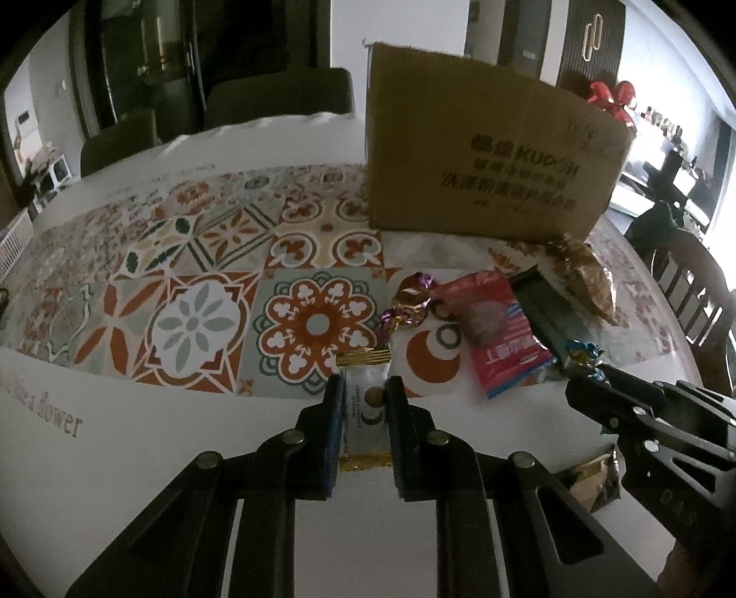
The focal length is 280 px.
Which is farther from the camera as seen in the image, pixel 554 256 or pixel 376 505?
pixel 554 256

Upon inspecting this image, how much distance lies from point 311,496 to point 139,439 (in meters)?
0.137

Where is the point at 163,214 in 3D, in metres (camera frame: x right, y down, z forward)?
(-0.237, -0.116, 0.257)

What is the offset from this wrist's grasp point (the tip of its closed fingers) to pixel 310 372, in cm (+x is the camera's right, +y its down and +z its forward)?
(-3.0, -0.1, 2.3)

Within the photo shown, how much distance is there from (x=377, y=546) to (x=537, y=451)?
0.100 m

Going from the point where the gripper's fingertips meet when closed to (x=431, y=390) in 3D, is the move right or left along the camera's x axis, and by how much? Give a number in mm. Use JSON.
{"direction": "right", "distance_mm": 37}

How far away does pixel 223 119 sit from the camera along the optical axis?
49.5 cm

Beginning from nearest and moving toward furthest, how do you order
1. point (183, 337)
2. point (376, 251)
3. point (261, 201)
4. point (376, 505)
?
point (376, 505)
point (183, 337)
point (376, 251)
point (261, 201)

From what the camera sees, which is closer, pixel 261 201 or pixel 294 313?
pixel 294 313

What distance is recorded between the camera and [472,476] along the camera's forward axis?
0.061 meters

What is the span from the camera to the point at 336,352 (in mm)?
161

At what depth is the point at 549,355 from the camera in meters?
0.148

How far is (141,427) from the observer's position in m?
0.122

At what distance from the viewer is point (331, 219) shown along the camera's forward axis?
0.784 ft

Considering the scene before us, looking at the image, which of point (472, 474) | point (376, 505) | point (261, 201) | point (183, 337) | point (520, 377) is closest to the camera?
point (472, 474)

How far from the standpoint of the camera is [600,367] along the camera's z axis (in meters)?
0.115

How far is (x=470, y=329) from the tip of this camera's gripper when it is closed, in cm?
7.2

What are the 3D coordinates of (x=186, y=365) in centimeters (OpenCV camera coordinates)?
(-11.2, 3.3, 15.1)

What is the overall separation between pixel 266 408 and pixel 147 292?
6.01 inches

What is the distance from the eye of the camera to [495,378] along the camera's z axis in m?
0.140

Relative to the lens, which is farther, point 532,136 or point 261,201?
point 261,201

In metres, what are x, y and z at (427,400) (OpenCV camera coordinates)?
(0.034, 0.047, 0.145)

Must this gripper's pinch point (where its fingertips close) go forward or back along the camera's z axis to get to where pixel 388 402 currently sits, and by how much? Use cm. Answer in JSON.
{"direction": "back", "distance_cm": 2.4}

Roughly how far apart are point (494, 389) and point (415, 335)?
58 millimetres

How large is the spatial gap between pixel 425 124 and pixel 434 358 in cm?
14.8

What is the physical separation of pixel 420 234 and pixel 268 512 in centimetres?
22.1

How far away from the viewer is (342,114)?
19.02 inches
